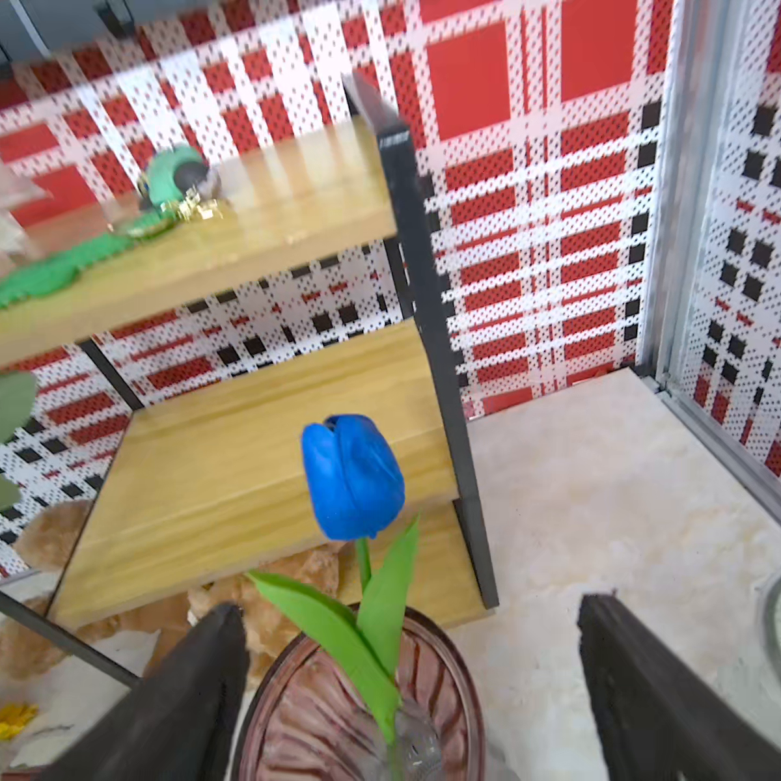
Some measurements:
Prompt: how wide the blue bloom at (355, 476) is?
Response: The blue bloom at (355, 476): about 3.1 centimetres.

